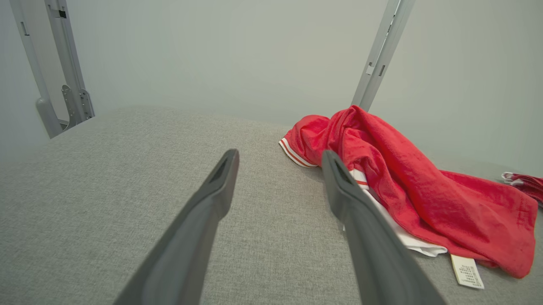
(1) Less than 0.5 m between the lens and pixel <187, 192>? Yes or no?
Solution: Yes.
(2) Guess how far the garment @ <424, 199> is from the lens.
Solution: Close to 0.236 m.
